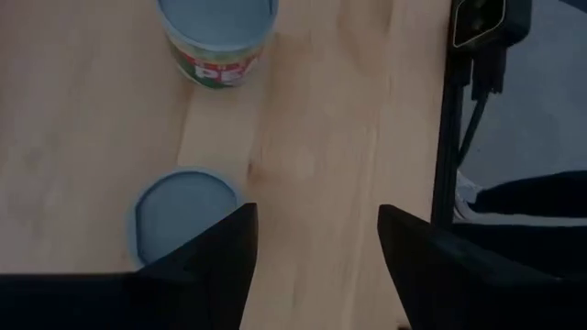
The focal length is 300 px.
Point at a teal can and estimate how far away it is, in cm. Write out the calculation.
Pixel: (183, 216)
Opposite edges: (128, 241), (222, 177)
Apparent size = √((222 − 128)² + (241 − 177)²) = 114 px
Real size ≈ 5.8 cm
Depth = focal length × real size / apparent size = 300 × 5.8 / 114 = 15.3 cm
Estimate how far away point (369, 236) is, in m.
0.222
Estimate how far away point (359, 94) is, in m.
0.231
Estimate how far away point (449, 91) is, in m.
0.251
